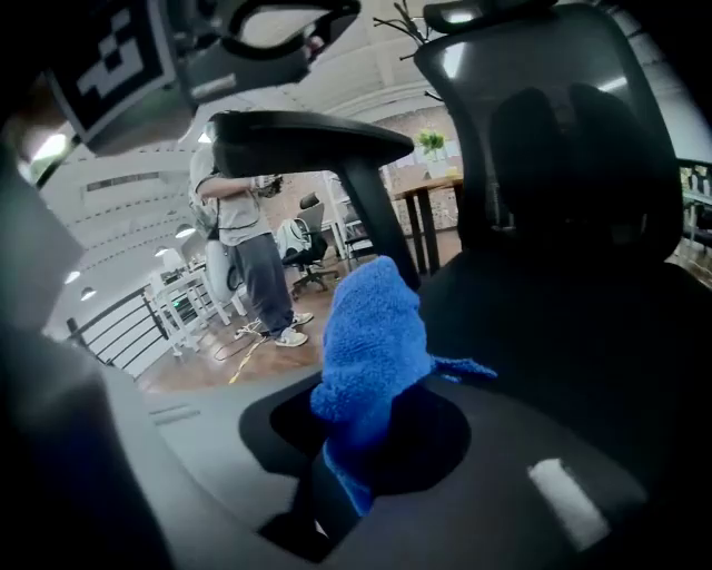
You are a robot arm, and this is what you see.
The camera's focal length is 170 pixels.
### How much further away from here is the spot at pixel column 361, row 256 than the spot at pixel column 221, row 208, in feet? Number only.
6.2

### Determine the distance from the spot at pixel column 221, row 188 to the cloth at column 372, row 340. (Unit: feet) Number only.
3.3

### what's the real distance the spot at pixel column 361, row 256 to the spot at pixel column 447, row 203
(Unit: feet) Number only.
5.3

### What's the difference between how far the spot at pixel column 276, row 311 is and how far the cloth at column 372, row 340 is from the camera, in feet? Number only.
3.2

